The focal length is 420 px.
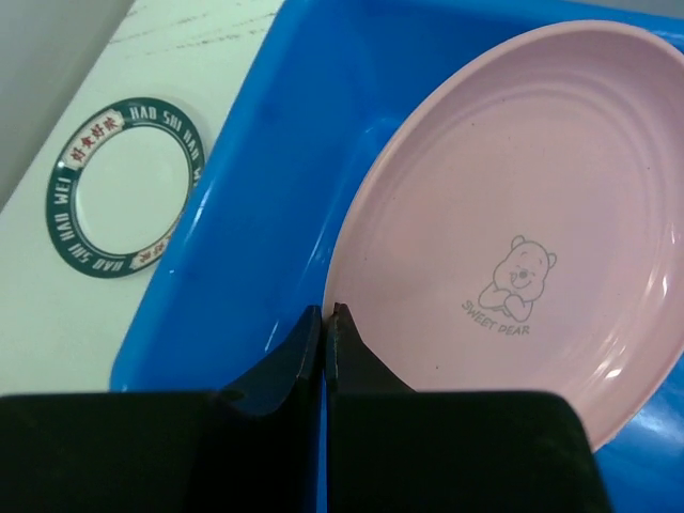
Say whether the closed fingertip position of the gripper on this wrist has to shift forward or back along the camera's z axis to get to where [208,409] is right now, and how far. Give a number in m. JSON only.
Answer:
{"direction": "back", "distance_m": 0.116}

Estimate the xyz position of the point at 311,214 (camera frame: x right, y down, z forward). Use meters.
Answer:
(-0.026, -0.036, 0.334)

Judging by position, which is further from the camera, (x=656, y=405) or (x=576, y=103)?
(x=656, y=405)

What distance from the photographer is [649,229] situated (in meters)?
0.182

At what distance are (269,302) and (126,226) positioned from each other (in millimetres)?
181

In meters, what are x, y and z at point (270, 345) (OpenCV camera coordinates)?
(-0.059, 0.069, 0.340)

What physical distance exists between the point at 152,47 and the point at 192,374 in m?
0.360

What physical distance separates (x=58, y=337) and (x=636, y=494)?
0.484 m

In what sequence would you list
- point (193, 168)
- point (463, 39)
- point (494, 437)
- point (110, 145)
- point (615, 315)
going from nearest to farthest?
1. point (494, 437)
2. point (615, 315)
3. point (463, 39)
4. point (193, 168)
5. point (110, 145)

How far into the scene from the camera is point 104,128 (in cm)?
42.3

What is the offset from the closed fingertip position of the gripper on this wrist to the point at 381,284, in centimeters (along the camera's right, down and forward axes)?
(1.8, -1.0, 0.2)

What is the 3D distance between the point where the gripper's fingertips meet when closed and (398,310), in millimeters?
27

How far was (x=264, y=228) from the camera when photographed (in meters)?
0.289

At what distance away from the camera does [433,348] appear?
0.551ft

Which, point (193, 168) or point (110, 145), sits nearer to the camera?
point (193, 168)

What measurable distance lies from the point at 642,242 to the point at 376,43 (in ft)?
0.642

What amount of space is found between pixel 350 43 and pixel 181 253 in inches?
6.80

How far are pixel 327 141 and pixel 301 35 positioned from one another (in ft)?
0.266

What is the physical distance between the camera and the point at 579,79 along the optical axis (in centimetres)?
14.6

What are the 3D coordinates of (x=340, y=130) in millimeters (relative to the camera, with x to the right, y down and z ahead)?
(-3, -101, 331)

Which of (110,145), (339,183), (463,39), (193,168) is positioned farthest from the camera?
(110,145)

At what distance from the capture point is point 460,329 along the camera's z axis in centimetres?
17.0

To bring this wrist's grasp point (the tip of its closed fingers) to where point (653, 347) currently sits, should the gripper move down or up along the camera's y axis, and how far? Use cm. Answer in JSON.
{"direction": "down", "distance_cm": 2.2}

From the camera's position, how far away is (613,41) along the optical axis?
132 mm

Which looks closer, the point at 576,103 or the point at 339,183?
the point at 576,103

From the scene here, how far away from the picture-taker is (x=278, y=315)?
34.0 centimetres

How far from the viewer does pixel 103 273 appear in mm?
386
